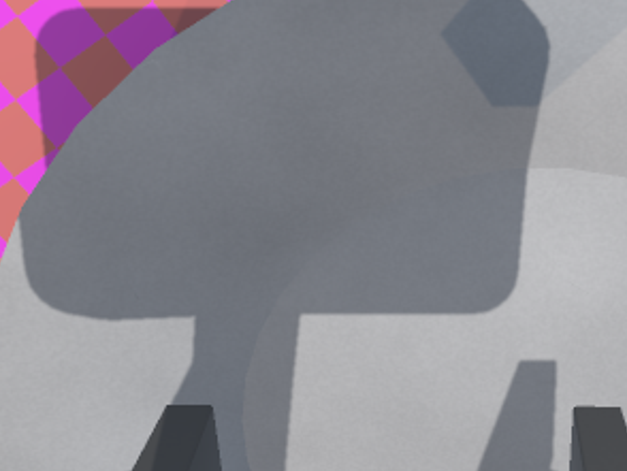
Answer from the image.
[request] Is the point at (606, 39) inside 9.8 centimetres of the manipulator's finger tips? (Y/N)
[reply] Y
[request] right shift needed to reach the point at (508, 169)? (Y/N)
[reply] Y
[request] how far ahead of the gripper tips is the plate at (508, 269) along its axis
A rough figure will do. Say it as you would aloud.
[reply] Four centimetres
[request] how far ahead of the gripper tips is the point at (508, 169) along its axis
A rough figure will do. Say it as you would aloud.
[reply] Four centimetres
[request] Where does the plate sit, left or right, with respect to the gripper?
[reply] Right
